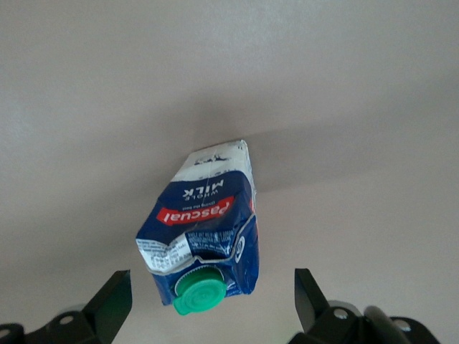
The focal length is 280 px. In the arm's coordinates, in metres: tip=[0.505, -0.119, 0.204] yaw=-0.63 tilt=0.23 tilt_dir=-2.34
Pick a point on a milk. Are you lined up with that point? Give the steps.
Milk: pixel (204, 226)
Spot straight below the gripper: (214, 263)
Offset right in the image ≈ -0.006 m
Offset up in the image ≈ 0.023 m
Image right, in the arm's axes = (cos(yaw), sin(yaw)) = (cos(-0.63), sin(-0.63)) = (0.808, -0.589)
Image up, in the arm's axes = (-sin(yaw), cos(yaw)) = (0.589, 0.808)
Move = offset right × image right + offset up × image up = -0.006 × (0.808, -0.589) + 0.023 × (0.589, 0.808) = (0.009, 0.022) m
New position = tip + move = (0.505, -0.119) + (0.009, 0.022) = (0.514, -0.097) m
Distance to move = √(0.009² + 0.022²) = 0.024 m
Lined up (within 0.02 m)? 0.024 ≥ 0.02, so no
